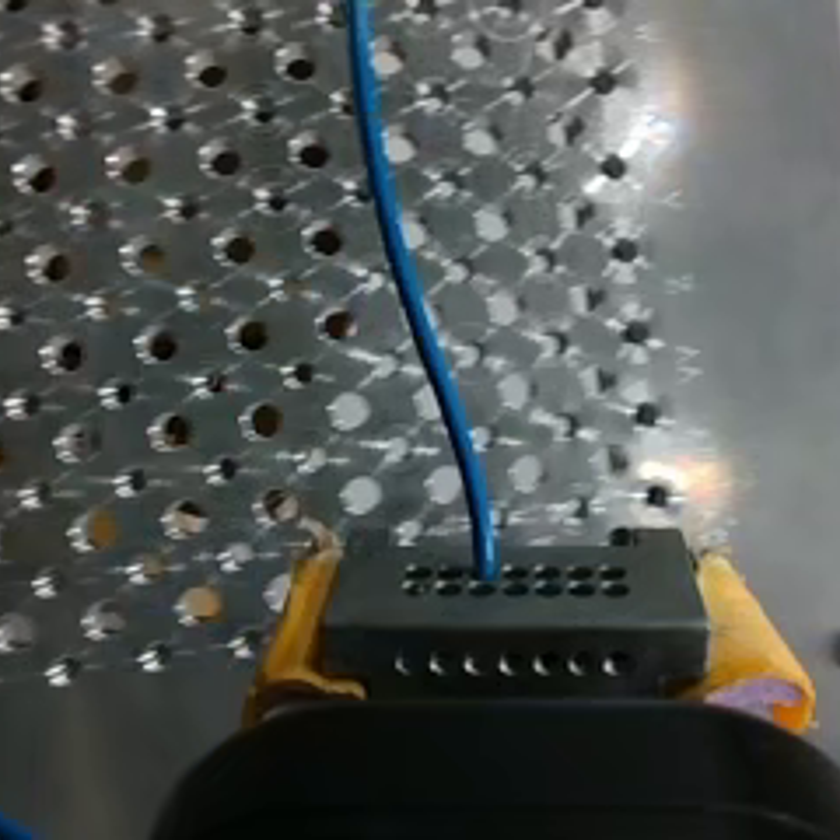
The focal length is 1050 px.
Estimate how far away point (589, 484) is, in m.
0.251
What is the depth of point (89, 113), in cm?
23.4
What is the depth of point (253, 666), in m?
0.241
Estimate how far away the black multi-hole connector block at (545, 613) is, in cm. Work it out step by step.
True span: about 3.9 cm
Edges: (326, 616), (701, 611)
Apparent span = sqrt((701 - 326)^2 + (616 - 611)^2) = 375 px
Distance = focal length * true span / apparent span = 1050 * 3.9 / 375 = 10.9 cm
